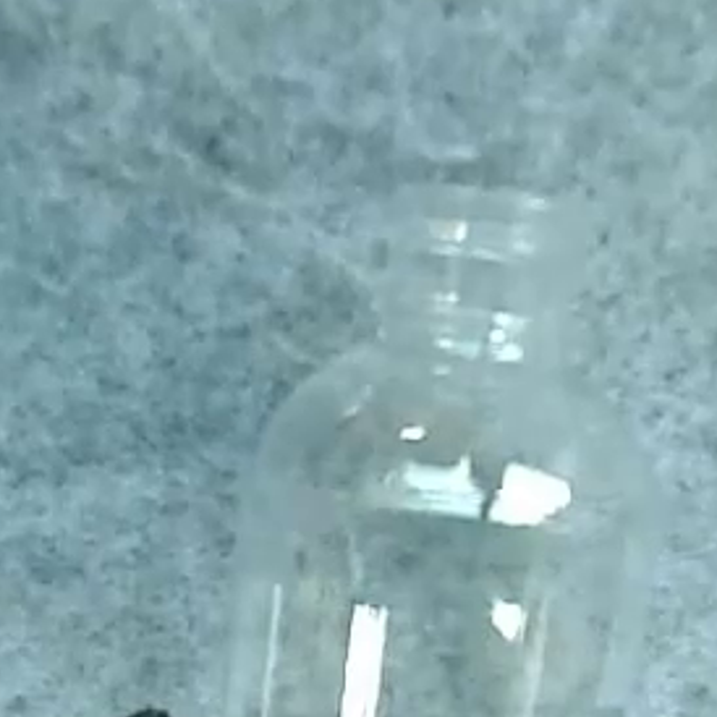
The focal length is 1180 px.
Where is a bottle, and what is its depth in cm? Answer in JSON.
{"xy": [440, 590], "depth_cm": 13.9}
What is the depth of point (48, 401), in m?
0.129
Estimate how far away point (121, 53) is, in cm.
12.0
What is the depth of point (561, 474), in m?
0.135
